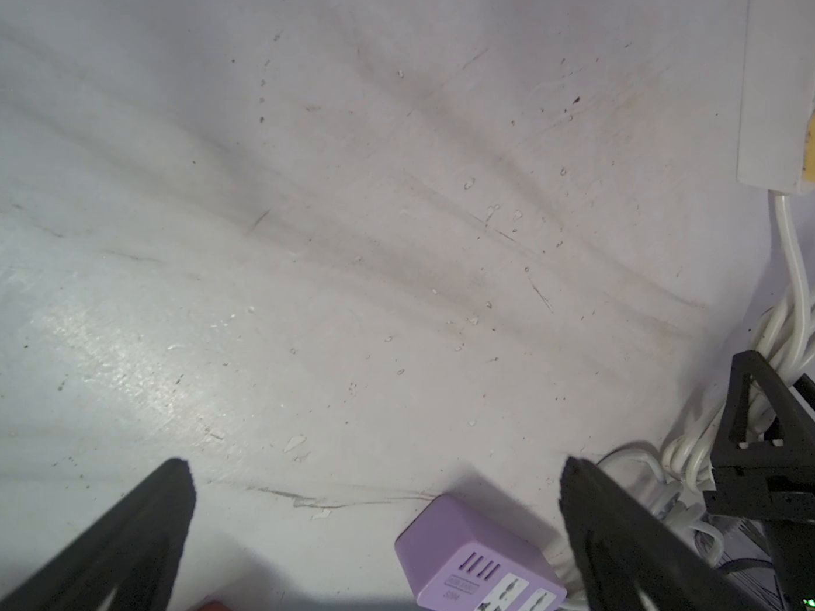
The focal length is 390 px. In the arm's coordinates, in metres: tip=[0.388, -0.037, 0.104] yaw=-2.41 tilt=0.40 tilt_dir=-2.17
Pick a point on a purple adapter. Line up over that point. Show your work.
Purple adapter: at (475, 568)
Spot straight below the gripper: (310, 311)
Error right in the image ≈ 0.081 m
Error up in the image ≈ -0.169 m
Image right, in the arm's axes = (cos(yaw), sin(yaw)) = (cos(-2.41), sin(-2.41)) = (-0.744, -0.668)
Image up, in the arm's axes = (-sin(yaw), cos(yaw)) = (0.668, -0.744)
Move = error right * image right + error up * image up = 0.081 * (-0.744, -0.668) + (-0.169) * (0.668, -0.744) = (-0.173, 0.072) m
Target = tip + move = (0.388, -0.037) + (-0.173, 0.072) = (0.215, 0.035) m
Length of the move = sqrt((-0.173)^2 + 0.072^2) = 0.187 m
Already lined up (within 0.02 m)? 0.187 >= 0.02, so no
